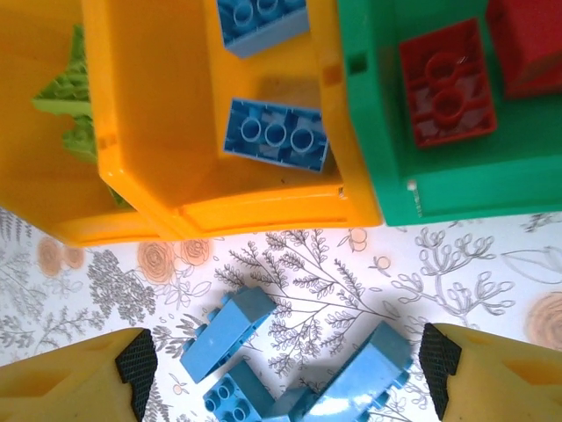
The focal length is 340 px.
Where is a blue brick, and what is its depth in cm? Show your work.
Pixel: (276, 134)
Endpoints: (273, 163), (282, 106)
Size in pixels = sqrt((282 - 273)**2 + (163 - 106)**2) = 58 px
Physical size ~ 3.1 cm
Depth = focal length * physical size / size in pixels = 340 * 3.1 / 58 = 18.2 cm
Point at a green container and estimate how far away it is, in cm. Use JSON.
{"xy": [506, 171], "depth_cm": 12.2}
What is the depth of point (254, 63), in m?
0.216
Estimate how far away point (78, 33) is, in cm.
25.6
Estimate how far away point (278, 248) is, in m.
0.218
